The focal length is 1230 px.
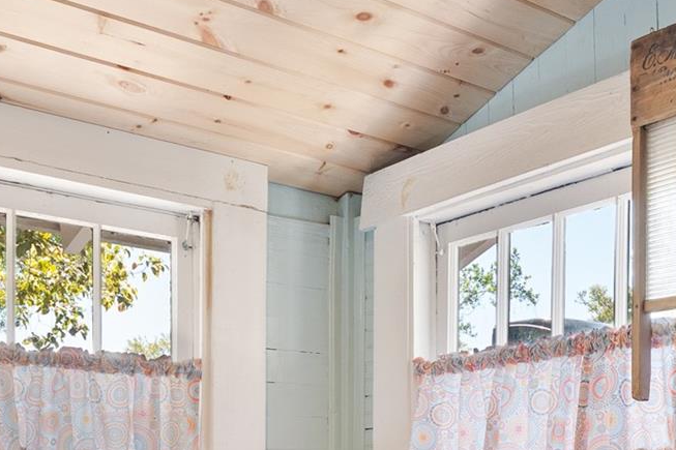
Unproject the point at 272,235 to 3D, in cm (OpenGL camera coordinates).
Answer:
(-17, -3, -331)

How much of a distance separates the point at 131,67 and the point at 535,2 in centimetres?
90

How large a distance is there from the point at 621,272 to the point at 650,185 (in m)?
0.27

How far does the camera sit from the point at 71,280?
2.93m

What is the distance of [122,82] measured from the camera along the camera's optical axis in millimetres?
2762

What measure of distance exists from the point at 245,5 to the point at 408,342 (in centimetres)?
101

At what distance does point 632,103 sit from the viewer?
8.21ft

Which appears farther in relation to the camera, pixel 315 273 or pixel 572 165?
pixel 315 273

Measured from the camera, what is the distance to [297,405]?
3.27 metres

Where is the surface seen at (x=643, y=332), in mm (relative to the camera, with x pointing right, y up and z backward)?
(604, -213, -2432)

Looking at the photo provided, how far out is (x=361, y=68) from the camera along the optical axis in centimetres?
285

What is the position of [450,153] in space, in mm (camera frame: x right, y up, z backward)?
(279, 177, -3037)

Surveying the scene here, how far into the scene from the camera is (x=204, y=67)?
108 inches

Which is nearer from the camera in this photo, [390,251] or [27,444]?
[27,444]

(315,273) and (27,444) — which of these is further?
(315,273)

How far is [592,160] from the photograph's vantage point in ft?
8.87

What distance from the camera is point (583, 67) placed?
2788mm

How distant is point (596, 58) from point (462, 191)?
1.56 feet

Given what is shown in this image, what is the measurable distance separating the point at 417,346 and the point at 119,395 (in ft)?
2.48

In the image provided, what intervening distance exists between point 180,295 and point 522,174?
0.92 meters

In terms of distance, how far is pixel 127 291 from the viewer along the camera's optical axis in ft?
9.92
